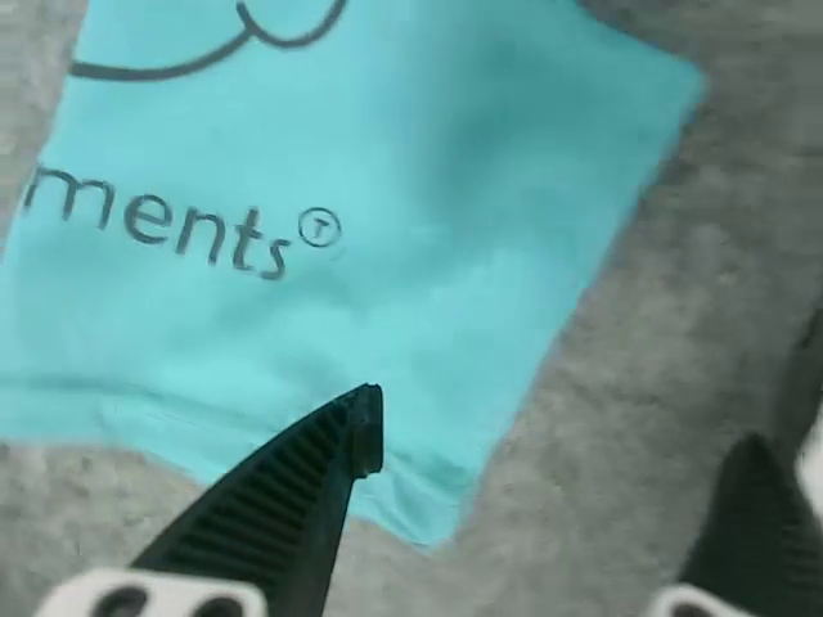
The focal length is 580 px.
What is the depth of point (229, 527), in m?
0.086
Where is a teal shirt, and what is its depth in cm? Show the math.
Pixel: (387, 193)
Endpoints: (39, 157), (580, 293)
Size in pixels = sqrt((580 - 39)**2 + (293 - 157)**2) = 558 px
Actual size ~ 16.7 cm
Depth = focal length * actual size / size in pixels = 580 * 16.7 / 558 = 17.4 cm
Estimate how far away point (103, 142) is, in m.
0.169
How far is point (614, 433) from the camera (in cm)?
20.0
